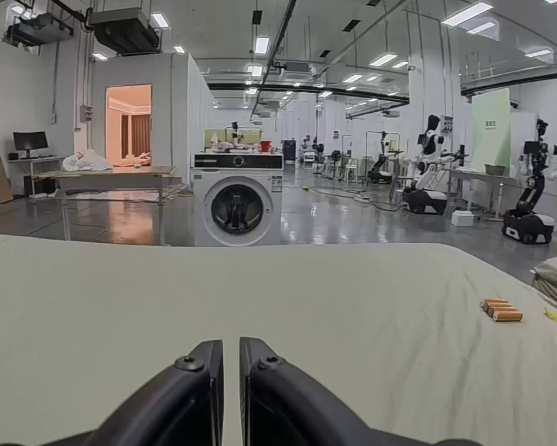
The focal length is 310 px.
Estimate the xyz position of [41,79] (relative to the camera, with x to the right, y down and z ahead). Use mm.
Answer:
(-5029, -3094, 4792)

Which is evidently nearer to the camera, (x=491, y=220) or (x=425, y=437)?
(x=425, y=437)

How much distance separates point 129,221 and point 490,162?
5601 millimetres

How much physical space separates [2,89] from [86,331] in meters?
6.272

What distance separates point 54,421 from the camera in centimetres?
25.3

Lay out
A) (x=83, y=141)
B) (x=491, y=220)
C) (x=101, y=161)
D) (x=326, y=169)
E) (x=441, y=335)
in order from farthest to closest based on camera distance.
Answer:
1. (x=326, y=169)
2. (x=83, y=141)
3. (x=491, y=220)
4. (x=101, y=161)
5. (x=441, y=335)

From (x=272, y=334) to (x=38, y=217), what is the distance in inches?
166.78

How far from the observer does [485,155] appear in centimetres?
453.0

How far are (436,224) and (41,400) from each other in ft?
14.819

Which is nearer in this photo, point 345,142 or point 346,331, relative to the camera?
point 346,331

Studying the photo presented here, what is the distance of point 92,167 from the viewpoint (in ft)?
6.306

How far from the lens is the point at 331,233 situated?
3399 millimetres

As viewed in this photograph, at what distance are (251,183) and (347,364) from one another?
1.643 meters

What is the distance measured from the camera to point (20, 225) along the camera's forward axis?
2870mm

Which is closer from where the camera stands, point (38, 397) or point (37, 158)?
point (38, 397)

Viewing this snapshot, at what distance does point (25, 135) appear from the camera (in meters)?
4.238

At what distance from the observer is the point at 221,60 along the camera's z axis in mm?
8087

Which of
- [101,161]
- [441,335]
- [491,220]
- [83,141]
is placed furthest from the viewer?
[83,141]

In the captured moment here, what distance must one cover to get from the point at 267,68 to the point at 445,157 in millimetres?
5192

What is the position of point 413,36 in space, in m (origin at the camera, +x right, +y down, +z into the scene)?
(3.362, -4.333, 6.051)

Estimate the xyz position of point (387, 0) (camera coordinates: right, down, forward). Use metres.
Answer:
(3.223, -5.982, 6.738)

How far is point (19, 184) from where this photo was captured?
4515 millimetres

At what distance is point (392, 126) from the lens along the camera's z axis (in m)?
8.043
